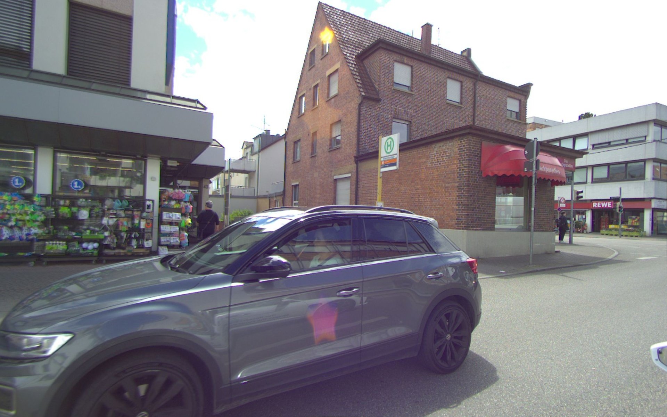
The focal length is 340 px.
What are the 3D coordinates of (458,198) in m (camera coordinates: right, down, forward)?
(4.08, -0.40, 11.41)

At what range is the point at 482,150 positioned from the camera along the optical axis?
11.5 meters

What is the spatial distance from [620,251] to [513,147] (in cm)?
791

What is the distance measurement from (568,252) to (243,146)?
1518 inches

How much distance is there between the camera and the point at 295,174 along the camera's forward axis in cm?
2400

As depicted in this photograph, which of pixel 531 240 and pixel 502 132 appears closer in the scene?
pixel 502 132

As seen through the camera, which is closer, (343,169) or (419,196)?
(419,196)

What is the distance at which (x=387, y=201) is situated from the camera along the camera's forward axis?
14749mm

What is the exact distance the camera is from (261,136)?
110ft

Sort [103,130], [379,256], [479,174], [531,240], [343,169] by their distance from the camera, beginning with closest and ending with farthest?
1. [379,256]
2. [103,130]
3. [479,174]
4. [531,240]
5. [343,169]

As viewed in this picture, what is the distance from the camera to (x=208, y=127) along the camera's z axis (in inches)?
335

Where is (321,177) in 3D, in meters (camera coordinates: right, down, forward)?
(-0.87, -1.90, 20.35)

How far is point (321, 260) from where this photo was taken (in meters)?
4.23

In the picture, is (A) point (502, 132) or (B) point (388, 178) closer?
(A) point (502, 132)

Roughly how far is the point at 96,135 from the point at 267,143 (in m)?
26.7

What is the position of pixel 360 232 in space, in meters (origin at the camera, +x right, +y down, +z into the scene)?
(0.23, 0.20, 3.33)

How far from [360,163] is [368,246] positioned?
44.4 ft

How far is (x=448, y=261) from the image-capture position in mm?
3392

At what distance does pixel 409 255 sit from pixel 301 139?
21.1m

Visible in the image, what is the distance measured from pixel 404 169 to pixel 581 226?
3478 centimetres

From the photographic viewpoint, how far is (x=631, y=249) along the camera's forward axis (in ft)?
50.4

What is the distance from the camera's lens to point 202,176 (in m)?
13.9

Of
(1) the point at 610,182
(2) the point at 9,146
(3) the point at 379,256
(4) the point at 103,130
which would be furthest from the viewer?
(1) the point at 610,182
